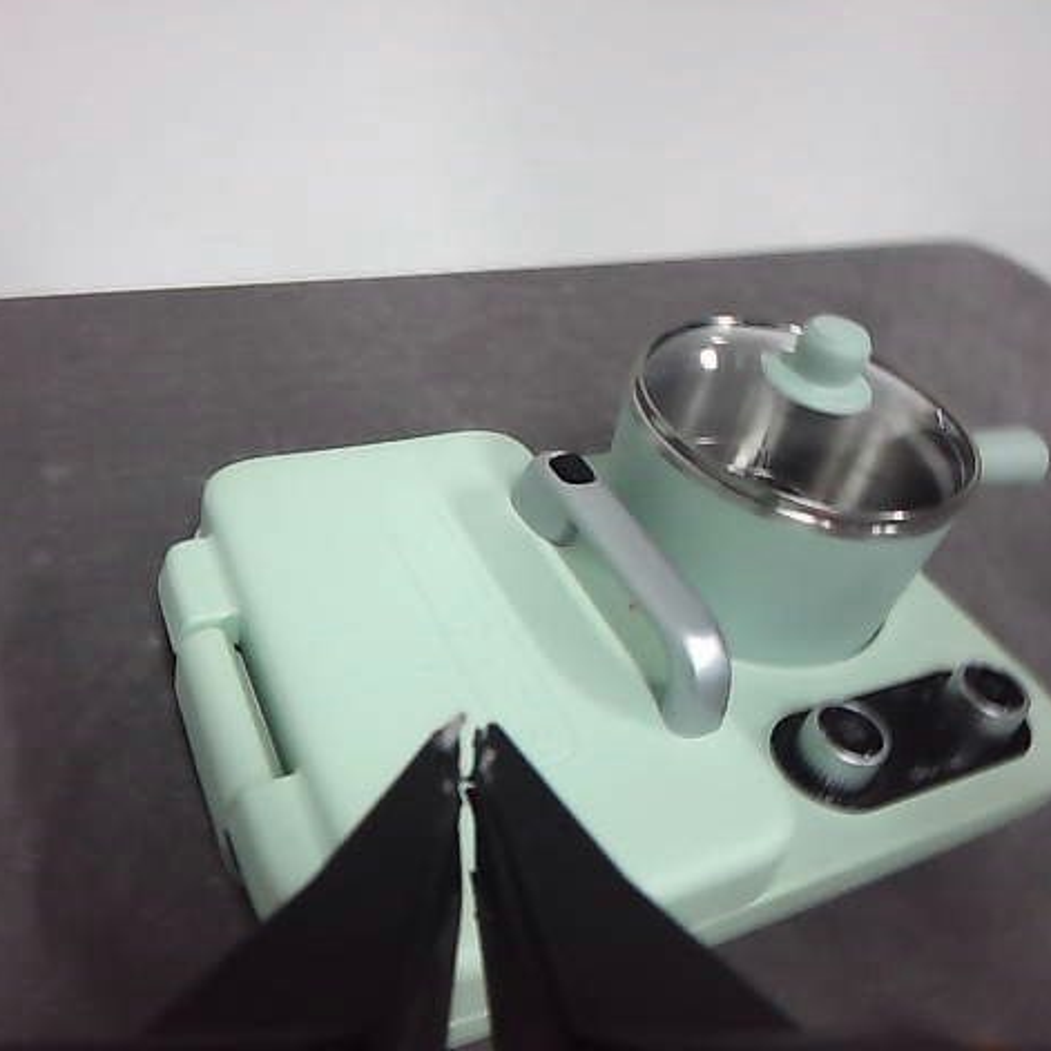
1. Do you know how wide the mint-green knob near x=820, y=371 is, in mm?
44 mm
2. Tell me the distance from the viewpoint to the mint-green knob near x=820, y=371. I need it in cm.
43.9 cm
